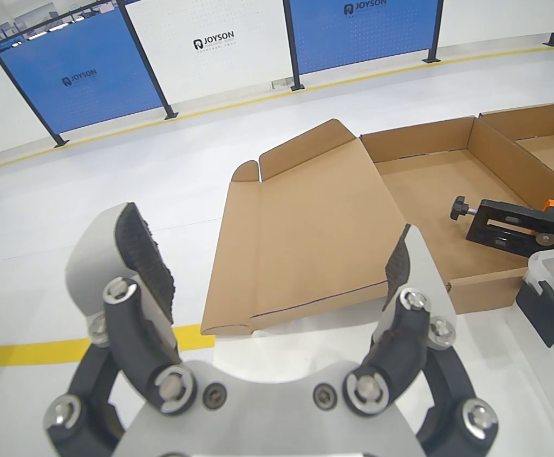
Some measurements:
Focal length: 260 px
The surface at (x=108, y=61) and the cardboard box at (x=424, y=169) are 3.1 metres apart.
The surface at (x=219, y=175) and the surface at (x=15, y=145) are 3.2 metres apart.
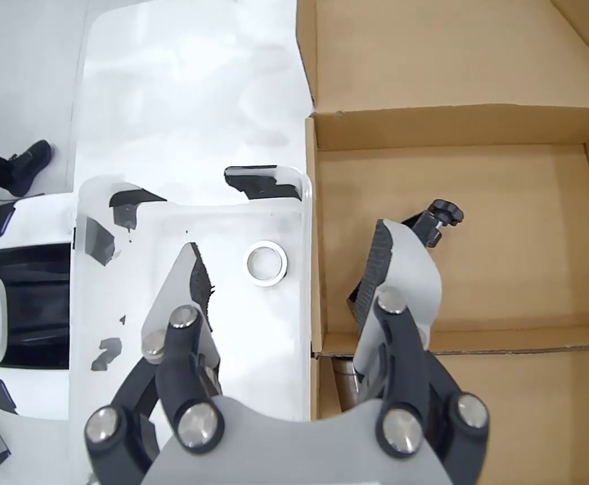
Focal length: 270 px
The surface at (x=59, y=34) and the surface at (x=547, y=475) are 2.1 metres apart.
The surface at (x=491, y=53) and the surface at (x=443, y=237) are 0.2 metres apart.
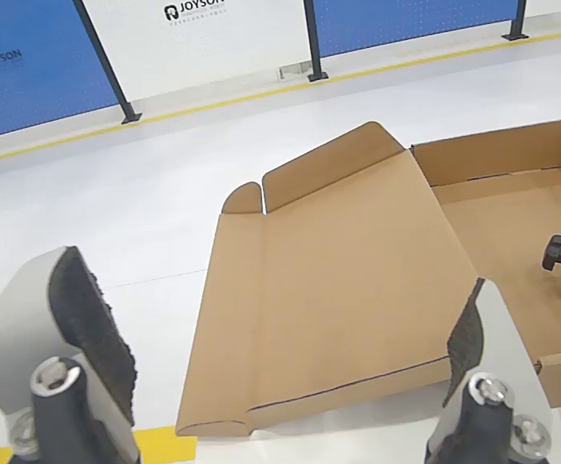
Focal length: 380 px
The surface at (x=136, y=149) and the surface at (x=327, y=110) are 1.2 metres apart.
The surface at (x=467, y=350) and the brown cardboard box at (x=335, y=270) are 0.3 metres apart.
